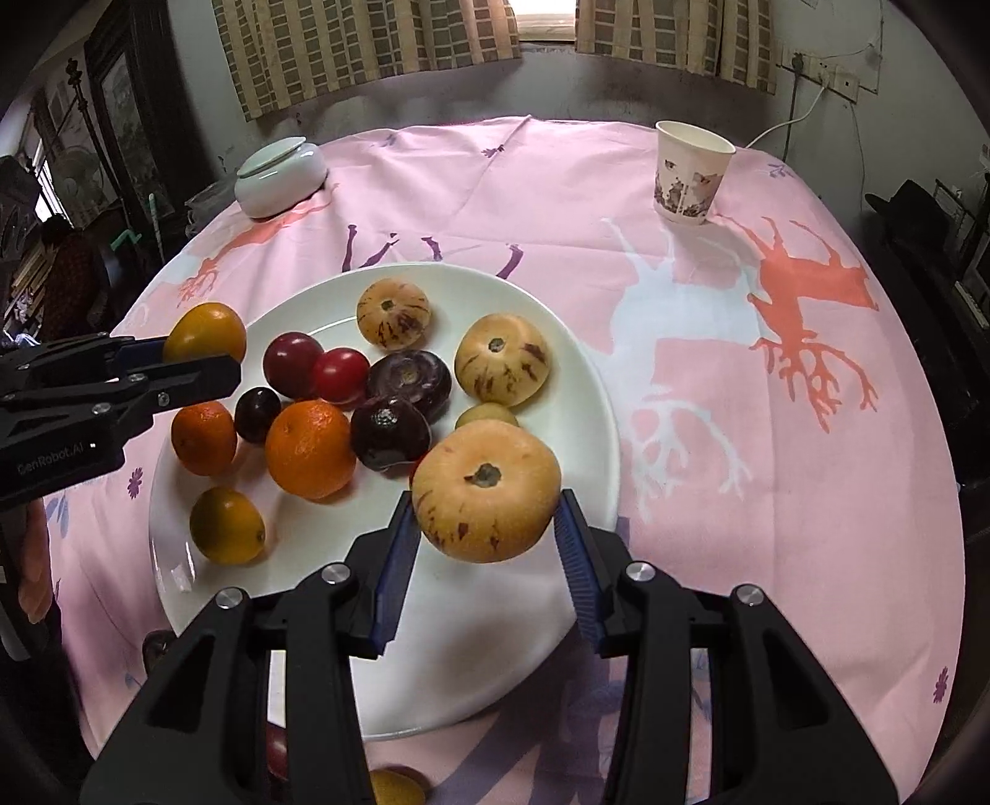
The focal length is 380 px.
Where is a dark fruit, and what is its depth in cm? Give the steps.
Pixel: (390, 434)
Endpoints: (379, 397), (397, 464)
Size in the image = √((397 − 379)² + (464 − 397)²) = 69 px
True size ≈ 3.0 cm
Depth = focal length × true size / size in the image = 380 × 3.0 / 69 = 16.5 cm
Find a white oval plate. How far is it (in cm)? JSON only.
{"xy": [476, 627], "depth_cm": 13.3}
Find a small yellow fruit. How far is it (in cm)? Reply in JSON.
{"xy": [224, 521], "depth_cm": 13.8}
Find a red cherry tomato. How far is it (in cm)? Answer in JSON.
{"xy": [338, 370], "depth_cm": 18.5}
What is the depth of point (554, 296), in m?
0.24
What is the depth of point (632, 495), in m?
0.16
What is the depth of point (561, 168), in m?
0.35
